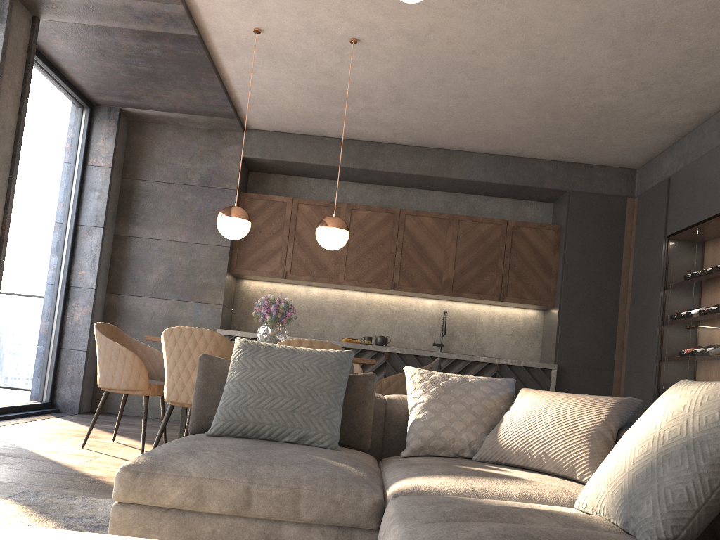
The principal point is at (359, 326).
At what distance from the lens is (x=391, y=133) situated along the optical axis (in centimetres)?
617

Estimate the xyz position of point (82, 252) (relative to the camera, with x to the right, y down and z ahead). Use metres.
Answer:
(-2.68, -0.72, 5.99)

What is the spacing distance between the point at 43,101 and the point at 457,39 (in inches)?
138

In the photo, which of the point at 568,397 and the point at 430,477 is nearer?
the point at 430,477

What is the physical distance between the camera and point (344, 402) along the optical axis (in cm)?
265

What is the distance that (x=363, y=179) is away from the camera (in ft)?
22.2

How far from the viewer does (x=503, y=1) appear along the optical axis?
3.85m

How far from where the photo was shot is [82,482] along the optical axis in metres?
3.06

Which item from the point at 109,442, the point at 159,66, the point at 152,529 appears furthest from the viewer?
the point at 159,66

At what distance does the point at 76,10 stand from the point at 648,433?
4666 millimetres

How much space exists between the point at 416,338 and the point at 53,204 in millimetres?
3782

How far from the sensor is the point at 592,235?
6342mm

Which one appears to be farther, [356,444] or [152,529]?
[356,444]

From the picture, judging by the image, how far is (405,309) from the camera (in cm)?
679

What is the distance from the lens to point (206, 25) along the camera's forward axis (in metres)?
4.50

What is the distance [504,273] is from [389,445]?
411cm

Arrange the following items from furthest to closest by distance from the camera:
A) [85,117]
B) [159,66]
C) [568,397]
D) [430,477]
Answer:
[85,117] > [159,66] > [568,397] > [430,477]

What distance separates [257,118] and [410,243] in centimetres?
197

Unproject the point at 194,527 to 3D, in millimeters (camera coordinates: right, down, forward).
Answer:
(-508, 615, 1904)

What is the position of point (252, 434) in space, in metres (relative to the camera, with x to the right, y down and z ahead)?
(-0.42, 0.42, 2.41)

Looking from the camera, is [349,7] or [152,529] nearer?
[152,529]

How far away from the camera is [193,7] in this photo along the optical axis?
4281mm

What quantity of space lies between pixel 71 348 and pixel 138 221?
1.44 metres
